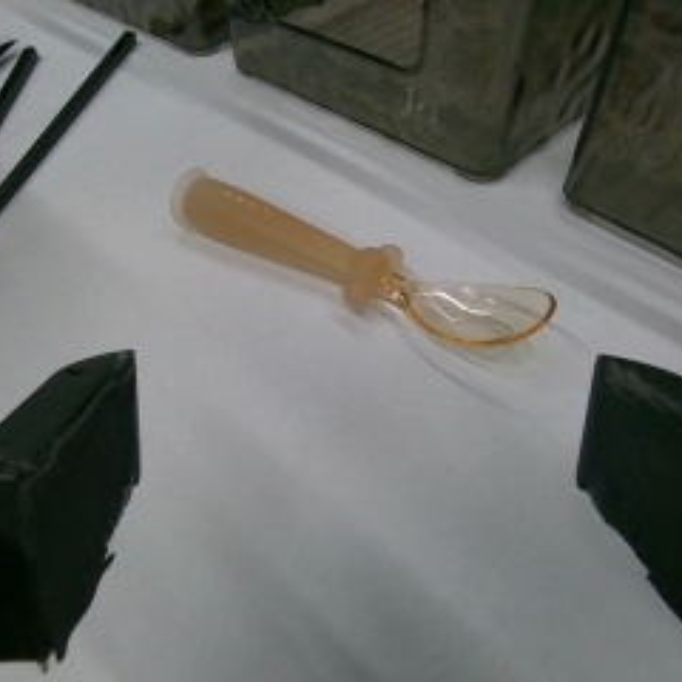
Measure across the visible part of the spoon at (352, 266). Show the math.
Physical size ~ 12.9 cm
Endpoints: (173, 203), (535, 330)
Apparent size = sqrt((535 - 173)**2 + (330 - 203)**2) = 384 px
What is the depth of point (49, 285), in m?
0.21
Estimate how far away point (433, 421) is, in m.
0.16
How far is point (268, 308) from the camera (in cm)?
19.3
